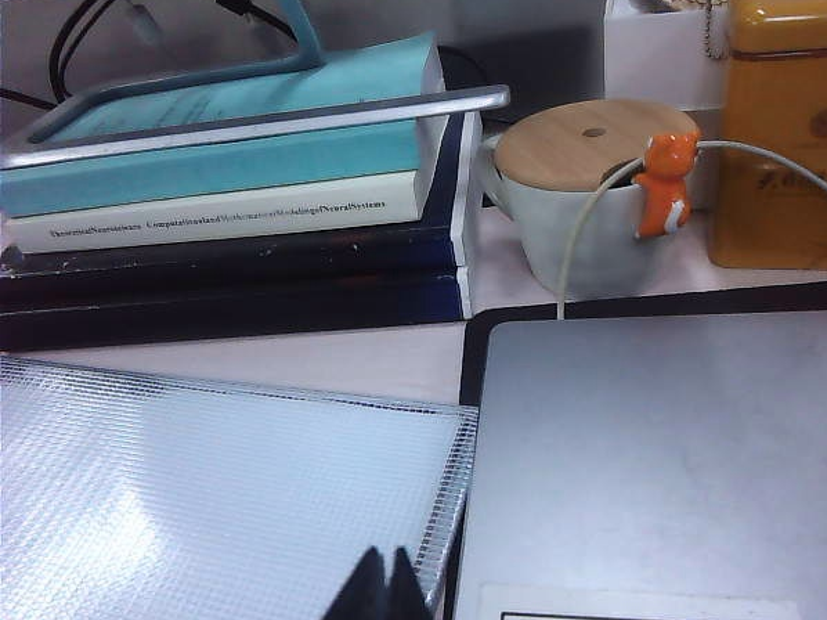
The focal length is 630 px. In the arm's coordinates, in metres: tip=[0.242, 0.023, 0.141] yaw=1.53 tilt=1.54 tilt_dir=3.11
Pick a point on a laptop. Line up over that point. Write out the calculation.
Laptop: pixel (678, 453)
Spot straight below the gripper: below the picture
Gap right in the picture ≈ 0.075 m
Gap up in the picture ≈ 0.107 m
Picture right, in the arm's axes = (cos(yaw), sin(yaw)) = (cos(1.53), sin(1.53)) = (0.041, 0.999)
Picture up, in the arm's axes = (-sin(yaw), cos(yaw)) = (-0.999, 0.041)
Move = gap right × picture right + gap up × picture up = 0.075 × (0.041, 0.999) + 0.107 × (-0.999, 0.041) = (-0.104, 0.079) m
New position = tip + move = (0.242, 0.023) + (-0.104, 0.079) = (0.138, 0.102) m
Length of the move = √((-0.104)² + 0.079²) = 0.131 m
Lined up to begin with (within 0.02 m)? 0.131 ≥ 0.02, so no
